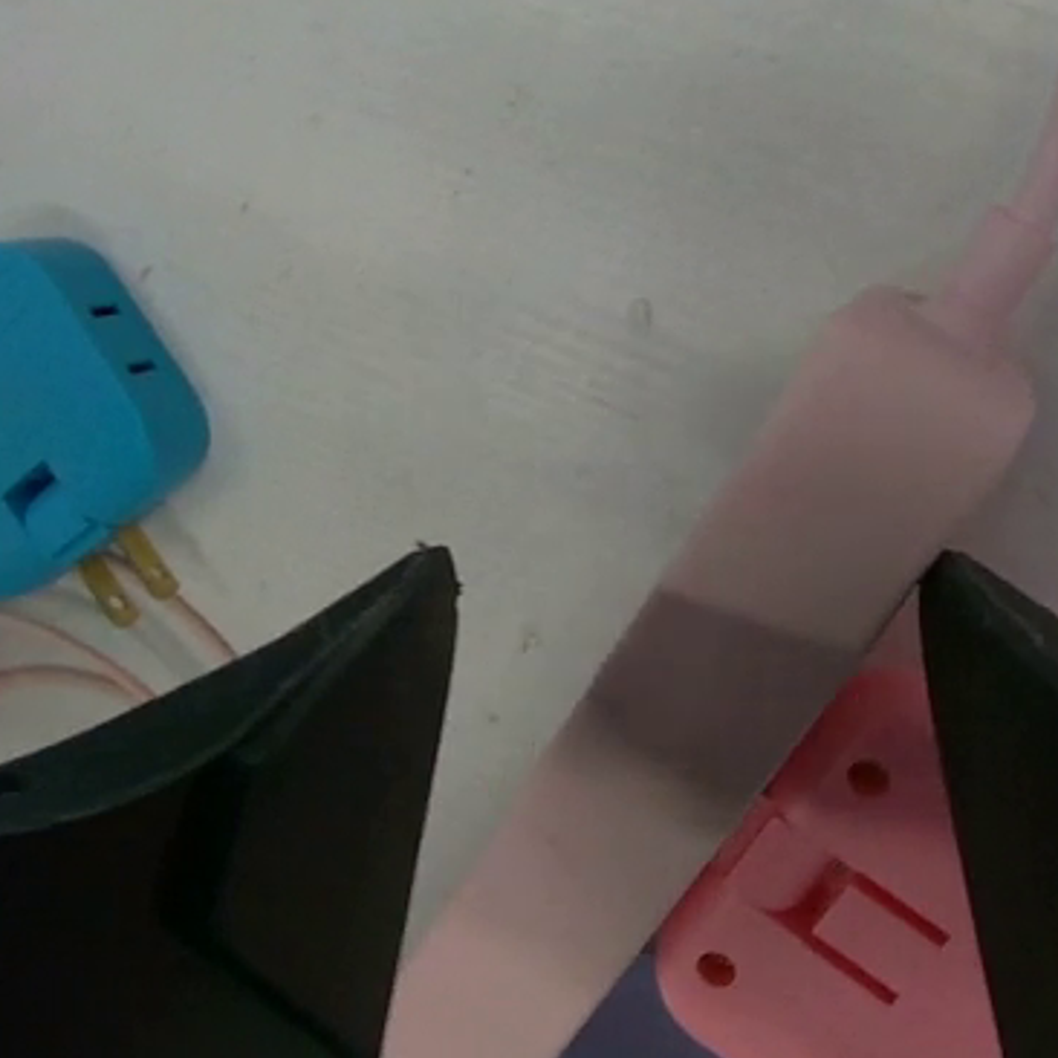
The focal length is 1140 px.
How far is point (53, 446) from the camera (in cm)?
21.0
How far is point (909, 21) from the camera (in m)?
0.162
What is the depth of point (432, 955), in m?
0.166
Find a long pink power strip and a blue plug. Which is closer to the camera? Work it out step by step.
Long pink power strip: at (900, 420), depth: about 13.5 cm
Blue plug: at (27, 414), depth: about 21.0 cm
Compare the depths: 13.5 < 21.0
Answer: long pink power strip
